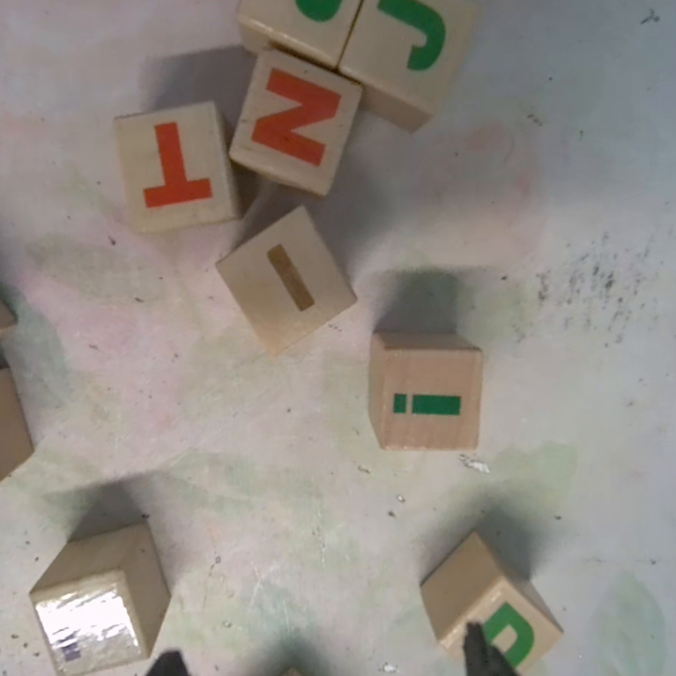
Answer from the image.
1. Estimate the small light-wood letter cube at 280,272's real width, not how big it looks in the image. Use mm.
29 millimeters.
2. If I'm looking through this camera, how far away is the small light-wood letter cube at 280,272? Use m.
0.169 meters.
